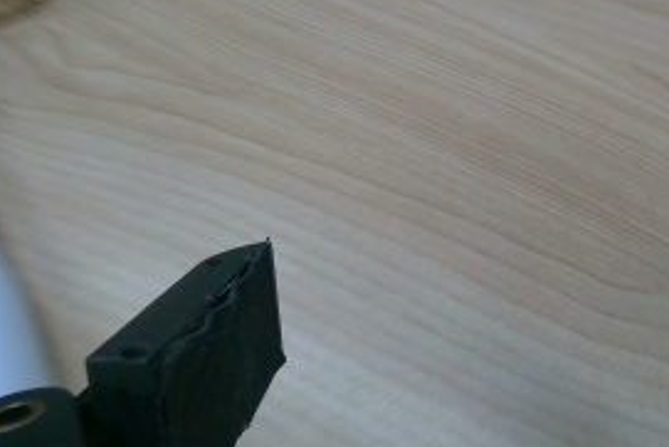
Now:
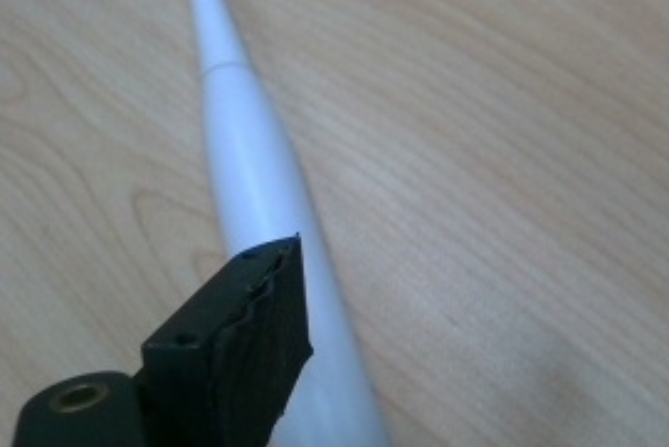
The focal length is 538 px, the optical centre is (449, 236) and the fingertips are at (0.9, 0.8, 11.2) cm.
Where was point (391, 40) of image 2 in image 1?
[167, 181]
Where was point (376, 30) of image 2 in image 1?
[151, 173]
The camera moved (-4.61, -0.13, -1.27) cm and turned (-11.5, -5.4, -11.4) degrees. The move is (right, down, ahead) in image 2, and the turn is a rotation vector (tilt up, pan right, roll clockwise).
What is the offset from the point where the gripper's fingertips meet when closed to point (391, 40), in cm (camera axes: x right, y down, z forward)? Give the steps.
In image 1: (167, 181)
Lens distortion: small
Without the rotation = (167, 181) rotated by (11.5, 5.4, 11.4) degrees = (243, 22)
Shift in x = 243 - 391 = -148 px
Pixels from centre = 243 - 449 = -206 px
Depth = (focal length · move right - pixels from centre · move ahead) / shift = (538 · (-4.61) - (-206) · (-1.27)) / (-148) = (-2480.18 - 261.62) / (-148) = -2741.8 / (-148) = 18.5 cm
Right of the camera = (x - centre x) · depth / focal length = (391 - 449) · 18.5 / 538 = -2.0 cm
Down from the camera = (y - centre y) · depth / focal length = (40 - 236) · 18.5 / 538 = -6.7 cm
Offset = (right, down, depth) - fingertips = (-2.0, -6.7, 18.5) - (0.9, 0.8, 11.2) = (-2.9, -7.5, 7.3) cm
Would the fingertips close on that exact spot? no
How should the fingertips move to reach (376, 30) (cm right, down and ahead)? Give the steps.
In image 1: (151, 173)
Lens distortion: small
Without the rotation = (151, 173) rotated by (11.5, 5.4, 11.4) degrees = (229, 11)
Shift in x = 229 - 376 = -147 px
Pixels from centre = 229 - 449 = -220 px
Depth = (focal length · move right - pixels from centre · move ahead) / shift = (538 · (-4.61) - (-220) · (-1.27)) / (-147) = (-2480.18 - 279.4) / (-147) = -2759.58 / (-147) = 18.8 cm
Right of the camera = (x - centre x) · depth / focal length = (376 - 449) · 18.8 / 538 = -2.6 cm
Down from the camera = (y - centre y) · depth / focal length = (30 - 236) · 18.8 / 538 = -7.2 cm
Offset = (right, down, depth) - fingertips = (-2.6, -7.2, 18.8) - (0.9, 0.8, 11.2) = (-3.5, -8.0, 7.6) cm
Would the fingertips close on that exact spot? no
